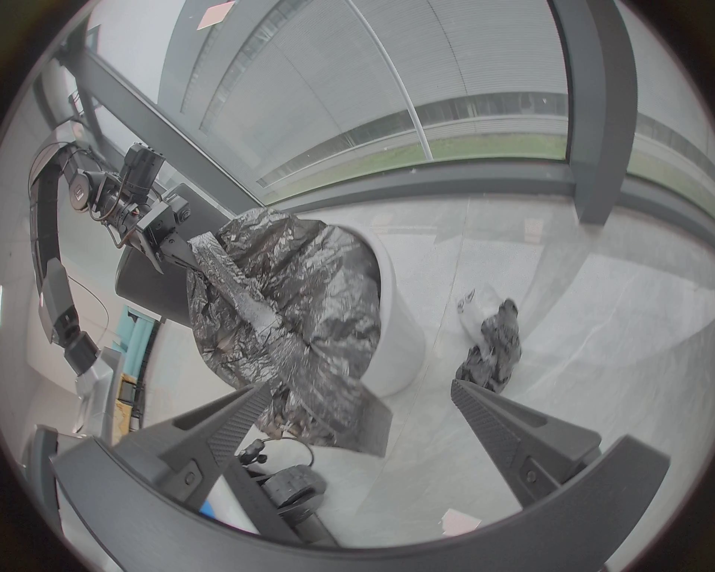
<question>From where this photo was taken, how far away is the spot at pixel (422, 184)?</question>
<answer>0.471 m</answer>
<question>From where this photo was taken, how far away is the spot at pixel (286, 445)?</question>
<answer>0.374 m</answer>
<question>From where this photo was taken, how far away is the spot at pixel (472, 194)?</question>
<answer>0.416 m</answer>
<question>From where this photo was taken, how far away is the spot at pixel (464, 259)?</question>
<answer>0.364 m</answer>
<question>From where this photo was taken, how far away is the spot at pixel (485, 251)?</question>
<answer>0.346 m</answer>
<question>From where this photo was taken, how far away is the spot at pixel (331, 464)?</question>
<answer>0.307 m</answer>
